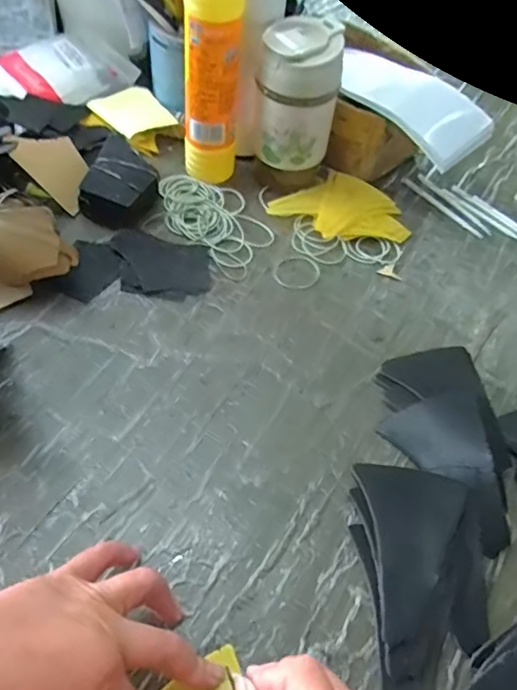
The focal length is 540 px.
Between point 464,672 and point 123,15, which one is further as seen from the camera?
point 123,15

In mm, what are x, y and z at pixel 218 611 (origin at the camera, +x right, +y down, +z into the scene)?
(-26, 175, 358)

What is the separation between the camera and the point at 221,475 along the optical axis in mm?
415

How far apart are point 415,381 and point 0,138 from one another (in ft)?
1.341

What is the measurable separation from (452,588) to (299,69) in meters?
0.436

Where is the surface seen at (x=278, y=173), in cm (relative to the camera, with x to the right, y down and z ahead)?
(2.2, -19.1, 60.7)

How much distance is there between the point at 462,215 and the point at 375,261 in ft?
0.437

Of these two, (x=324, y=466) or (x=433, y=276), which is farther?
(x=433, y=276)

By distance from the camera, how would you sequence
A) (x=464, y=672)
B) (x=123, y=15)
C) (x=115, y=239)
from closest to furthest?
(x=464, y=672)
(x=115, y=239)
(x=123, y=15)

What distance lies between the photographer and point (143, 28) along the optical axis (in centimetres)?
60.5

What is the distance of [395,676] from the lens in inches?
13.45

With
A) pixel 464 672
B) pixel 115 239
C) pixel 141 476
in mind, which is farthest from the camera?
pixel 115 239

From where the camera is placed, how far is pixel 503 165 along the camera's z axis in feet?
2.170

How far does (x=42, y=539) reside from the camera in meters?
0.374

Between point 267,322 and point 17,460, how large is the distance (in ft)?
0.779

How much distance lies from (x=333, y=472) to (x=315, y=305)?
0.168m

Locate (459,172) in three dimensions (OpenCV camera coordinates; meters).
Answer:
(0.239, -0.205, 0.647)

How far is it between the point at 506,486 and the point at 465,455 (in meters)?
0.041

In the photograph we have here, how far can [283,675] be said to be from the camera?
26.0cm

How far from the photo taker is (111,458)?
1.356ft

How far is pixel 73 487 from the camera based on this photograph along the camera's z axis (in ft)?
1.305

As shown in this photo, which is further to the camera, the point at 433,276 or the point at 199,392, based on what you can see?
the point at 433,276

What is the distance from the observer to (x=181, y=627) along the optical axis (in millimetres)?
349
